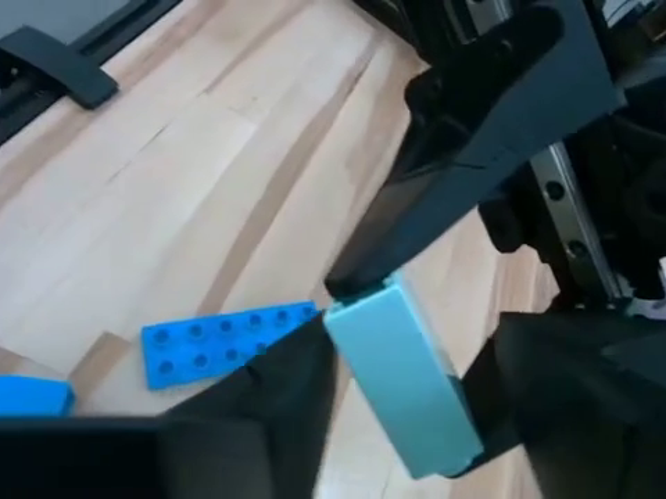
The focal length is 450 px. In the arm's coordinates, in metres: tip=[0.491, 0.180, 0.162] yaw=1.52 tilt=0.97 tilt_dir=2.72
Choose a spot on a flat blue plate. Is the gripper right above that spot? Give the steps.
Flat blue plate: pixel (218, 344)
Where the gripper would land: (249, 428)
Error right in the image ≈ -0.024 m
Error up in the image ≈ 0.039 m
Image right, in the arm's axes = (cos(yaw), sin(yaw)) = (cos(1.52), sin(1.52)) = (0.051, 0.999)
Image up, in the arm's axes = (-sin(yaw), cos(yaw)) = (-0.999, 0.051)
Move = error right · image right + error up · image up = -0.024 · (0.051, 0.999) + 0.039 · (-0.999, 0.051) = (-0.040, -0.022) m
New position = tip + move = (0.491, 0.180) + (-0.040, -0.022) = (0.451, 0.158) m
Distance to move = √((-0.040)² + (-0.022)²) = 0.046 m
Lined up (within 0.02 m)? 0.046 ≥ 0.02, so no
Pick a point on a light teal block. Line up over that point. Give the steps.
Light teal block: pixel (405, 374)
Where the gripper would land: (249, 428)
Error right in the image ≈ -0.012 m, after correcting for the viewing angle (in raw pixels, the point is right of the landing spot)
Error up in the image ≈ -0.016 m, after correcting for the viewing angle (in raw pixels, the point is above the landing spot)
Image right, in the arm's axes = (cos(yaw), sin(yaw)) = (cos(1.52), sin(1.52)) = (0.051, 0.999)
Image up, in the arm's axes = (-sin(yaw), cos(yaw)) = (-0.999, 0.051)
Move = error right · image right + error up · image up = -0.012 · (0.051, 0.999) + (-0.016) · (-0.999, 0.051) = (0.015, -0.013) m
New position = tip + move = (0.491, 0.180) + (0.015, -0.013) = (0.506, 0.167) m
Distance to move = √(0.015² + (-0.013)²) = 0.01985 m
Lined up before the move (within 0.02 m)? 0.01985 < 0.02, so yes
